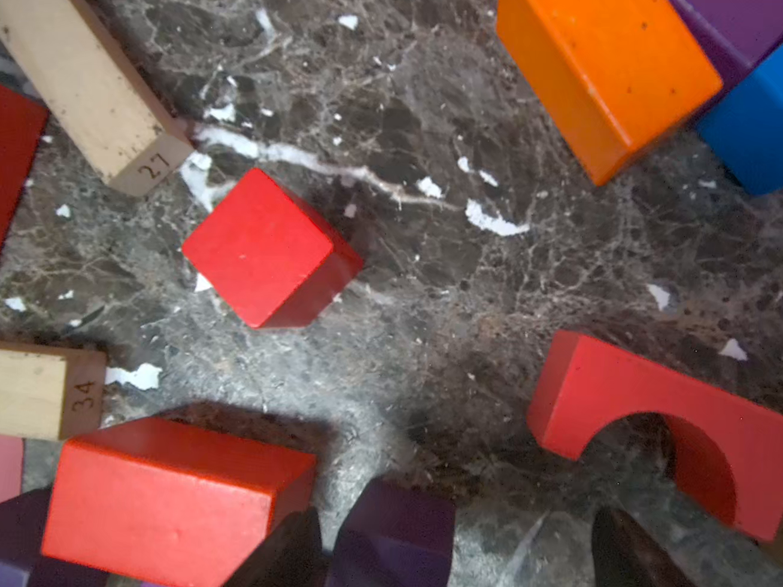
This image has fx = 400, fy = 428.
If someone meant to list the red arch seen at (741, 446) and the dark purple brick seen at (391, 562) from left to right but mistakenly went right to left, which would they name first, the red arch or the dark purple brick seen at (391, 562)? the red arch
If the arm must stay on the far side of the dark purple brick seen at (391, 562) from the red arch, which side of the dark purple brick seen at (391, 562) should it be on, left or right? left
In a coordinate system for this image where y increases upward, would the red arch get a lower y value than the dark purple brick seen at (391, 562)? no
